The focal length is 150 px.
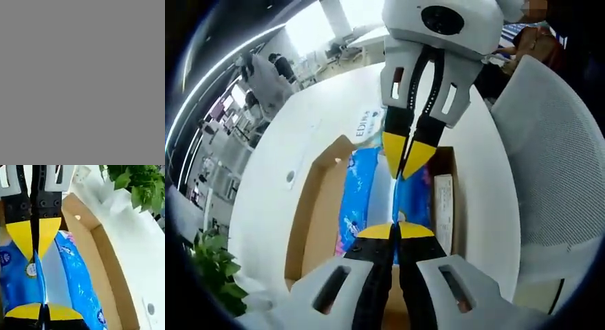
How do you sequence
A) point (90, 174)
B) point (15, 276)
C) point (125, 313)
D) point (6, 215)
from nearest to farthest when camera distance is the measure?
point (6, 215) → point (15, 276) → point (125, 313) → point (90, 174)

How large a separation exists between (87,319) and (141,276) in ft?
1.283

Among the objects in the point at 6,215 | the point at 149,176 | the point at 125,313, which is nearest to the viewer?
the point at 6,215

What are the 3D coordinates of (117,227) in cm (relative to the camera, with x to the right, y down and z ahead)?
(14.7, -7.8, 58.5)

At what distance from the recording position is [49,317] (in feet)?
0.287

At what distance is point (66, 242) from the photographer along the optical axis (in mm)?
169

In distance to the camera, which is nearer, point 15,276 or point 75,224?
point 15,276

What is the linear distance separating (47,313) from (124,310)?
26.7cm

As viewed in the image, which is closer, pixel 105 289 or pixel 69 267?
pixel 69 267

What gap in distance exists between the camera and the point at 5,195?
9.5 cm

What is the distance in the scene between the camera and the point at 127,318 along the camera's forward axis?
30.1cm

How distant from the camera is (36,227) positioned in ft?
0.401

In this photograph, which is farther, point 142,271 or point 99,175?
point 99,175

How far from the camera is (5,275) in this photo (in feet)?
0.452

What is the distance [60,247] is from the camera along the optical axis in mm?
158

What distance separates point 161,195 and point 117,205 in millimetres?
207

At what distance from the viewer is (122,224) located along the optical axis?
0.623 meters

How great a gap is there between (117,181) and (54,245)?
1.314 ft

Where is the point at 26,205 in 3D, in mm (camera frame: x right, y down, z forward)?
(-43, -33, 105)

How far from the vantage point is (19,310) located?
0.284 ft

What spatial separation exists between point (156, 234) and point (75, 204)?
2.248 feet

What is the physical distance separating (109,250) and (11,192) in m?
0.317

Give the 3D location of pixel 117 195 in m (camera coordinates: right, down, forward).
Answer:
(0.153, -0.206, 0.577)
